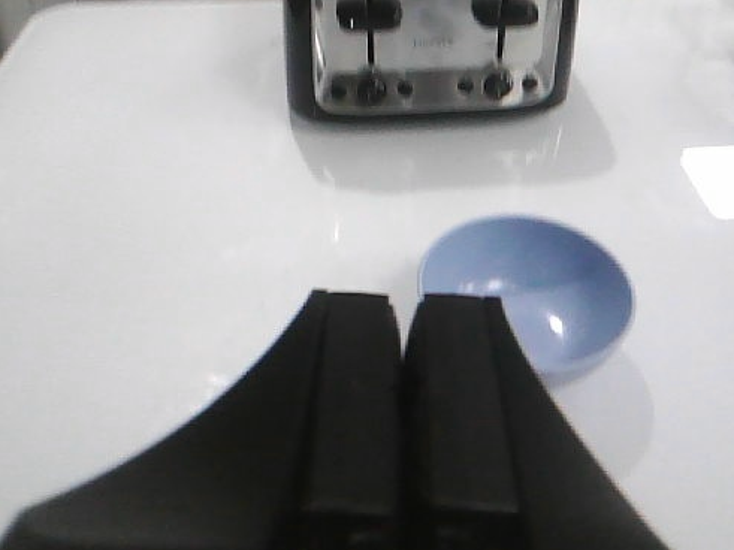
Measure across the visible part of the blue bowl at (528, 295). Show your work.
Physical size ~ 12.9 cm
Edge pixels: (451, 229), (617, 342)
Size in the image = sqrt((617 - 451)**2 + (342 - 229)**2) = 201 px
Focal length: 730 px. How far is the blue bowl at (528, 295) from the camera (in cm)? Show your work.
Distance from the camera = focal length * physical size / size in the image = 730 * 12.9 / 201 = 46.9 cm
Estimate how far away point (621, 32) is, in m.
0.840
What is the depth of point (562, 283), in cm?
50.7
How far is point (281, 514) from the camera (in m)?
0.067
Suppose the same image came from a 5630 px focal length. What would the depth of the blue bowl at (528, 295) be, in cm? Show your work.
Distance from the camera = focal length * physical size / size in the image = 5630 * 12.9 / 201 = 361.3 cm
